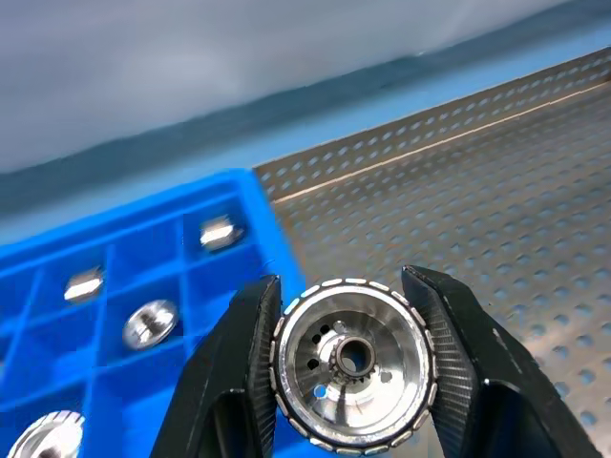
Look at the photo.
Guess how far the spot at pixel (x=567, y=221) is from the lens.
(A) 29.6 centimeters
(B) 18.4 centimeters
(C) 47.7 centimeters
A

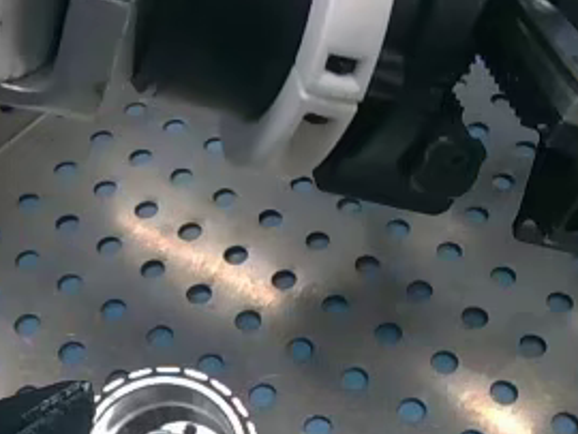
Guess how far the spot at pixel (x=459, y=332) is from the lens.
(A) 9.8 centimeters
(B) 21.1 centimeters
B

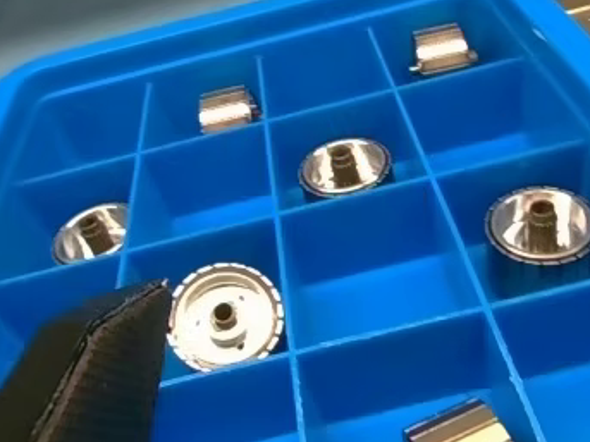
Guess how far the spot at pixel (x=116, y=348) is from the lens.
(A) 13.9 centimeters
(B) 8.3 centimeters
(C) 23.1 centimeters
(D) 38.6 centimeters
B

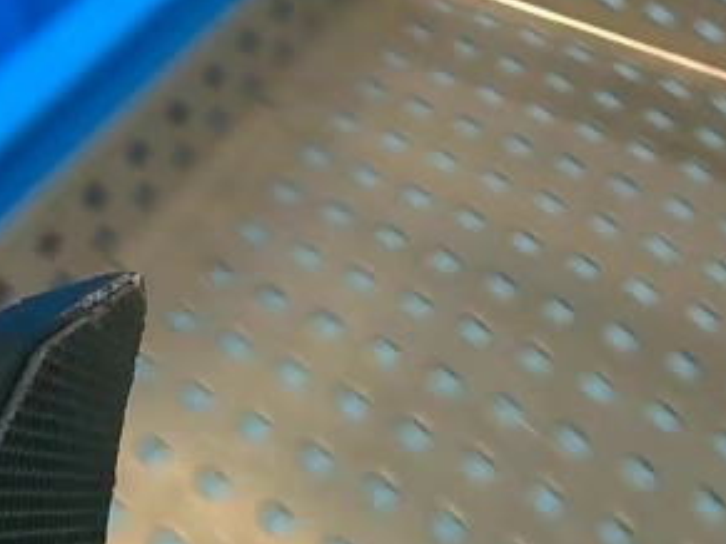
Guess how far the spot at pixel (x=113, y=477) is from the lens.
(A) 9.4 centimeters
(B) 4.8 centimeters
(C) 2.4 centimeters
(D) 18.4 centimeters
A

